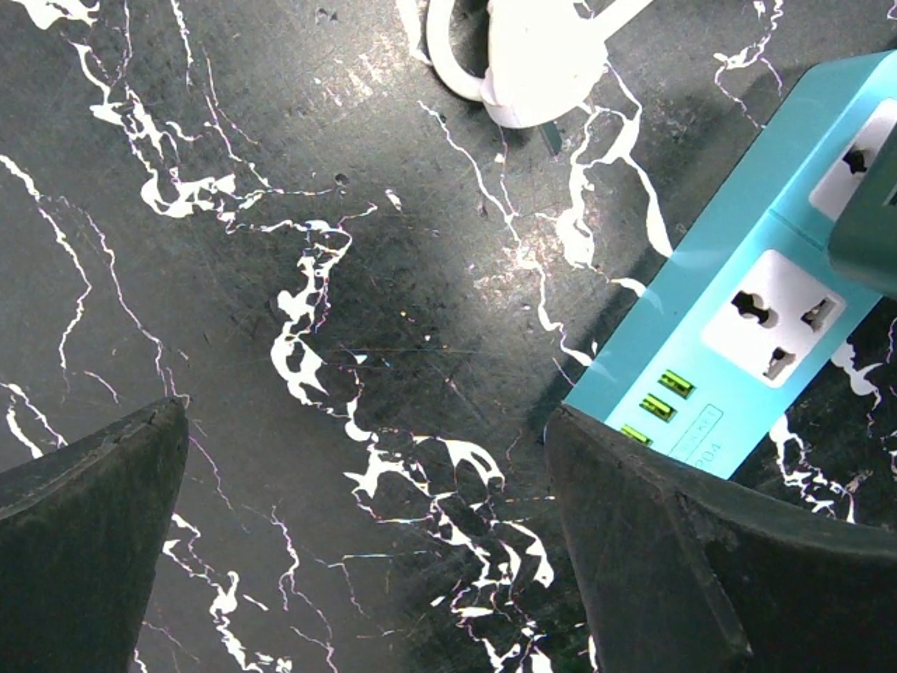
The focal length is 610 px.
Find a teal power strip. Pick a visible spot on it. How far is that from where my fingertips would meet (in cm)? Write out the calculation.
Where the fingertips would meet: at (364, 414), depth ≈ 14.9 cm
Teal power strip: at (709, 361), depth ≈ 18.9 cm
Forward = object depth - fingertip depth = 18.9 - 14.9 = 4.0 cm
Right of the fingertips ≈ 10.8 cm
Down from the fingertips ≈ -1.2 cm
Total distance = √(forward² + right² + down²) = √(4.0² + 10.8² + (-1.2)²) = 11.6 cm
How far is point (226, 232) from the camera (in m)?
0.204
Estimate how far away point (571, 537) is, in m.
0.132
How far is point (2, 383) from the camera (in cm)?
21.8
